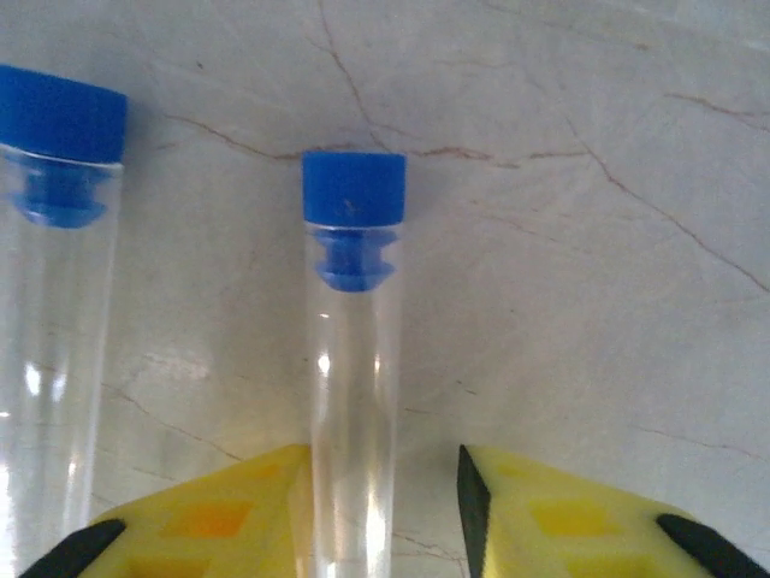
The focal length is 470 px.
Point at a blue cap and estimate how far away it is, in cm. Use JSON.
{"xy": [351, 189], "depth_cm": 7.0}
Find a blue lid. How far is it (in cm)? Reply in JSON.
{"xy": [57, 117], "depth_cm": 6.4}
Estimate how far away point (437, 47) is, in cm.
7.3
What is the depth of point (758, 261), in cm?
8.5
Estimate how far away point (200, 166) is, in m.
0.076
